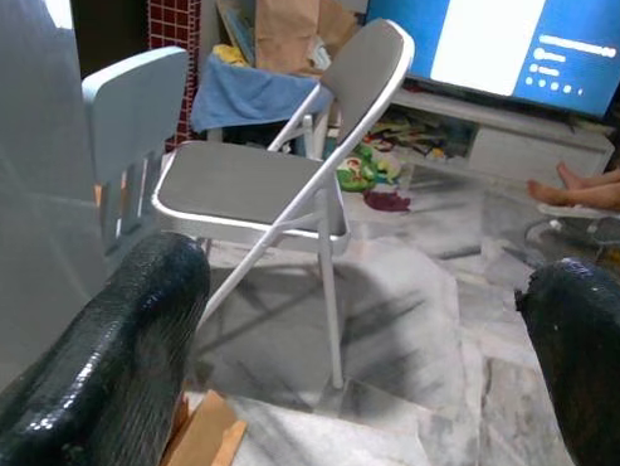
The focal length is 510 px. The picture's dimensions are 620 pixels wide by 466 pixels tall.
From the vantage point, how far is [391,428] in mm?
1030

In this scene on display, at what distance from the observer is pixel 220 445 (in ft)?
3.021

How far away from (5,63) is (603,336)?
1.832 ft

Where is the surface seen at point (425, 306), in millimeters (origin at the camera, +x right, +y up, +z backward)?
(324, -207, -1402)

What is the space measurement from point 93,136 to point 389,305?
0.892m

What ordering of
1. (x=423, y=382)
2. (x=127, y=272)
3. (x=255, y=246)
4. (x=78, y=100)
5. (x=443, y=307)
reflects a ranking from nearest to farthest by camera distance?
1. (x=127, y=272)
2. (x=78, y=100)
3. (x=255, y=246)
4. (x=423, y=382)
5. (x=443, y=307)

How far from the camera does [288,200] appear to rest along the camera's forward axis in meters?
0.984

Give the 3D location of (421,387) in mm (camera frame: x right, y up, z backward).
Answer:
(258, -356, -1142)

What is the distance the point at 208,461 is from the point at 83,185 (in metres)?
0.526

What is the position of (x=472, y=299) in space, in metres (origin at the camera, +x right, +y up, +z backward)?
(0.476, -0.195, -1.466)

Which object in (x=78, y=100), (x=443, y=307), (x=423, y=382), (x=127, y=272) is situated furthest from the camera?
(x=443, y=307)

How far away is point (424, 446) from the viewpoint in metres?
1.004

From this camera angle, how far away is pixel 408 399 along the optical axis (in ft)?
3.618

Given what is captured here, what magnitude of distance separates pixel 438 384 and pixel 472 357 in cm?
15.6

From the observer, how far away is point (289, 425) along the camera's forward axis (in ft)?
3.275

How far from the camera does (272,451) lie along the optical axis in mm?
944

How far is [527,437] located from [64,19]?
1123 mm

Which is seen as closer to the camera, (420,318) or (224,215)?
(224,215)

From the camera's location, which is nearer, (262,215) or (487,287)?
(262,215)

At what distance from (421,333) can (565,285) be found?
126.7 centimetres

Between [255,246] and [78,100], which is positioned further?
[255,246]

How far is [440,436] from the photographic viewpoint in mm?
1032

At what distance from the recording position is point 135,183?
3.160 feet
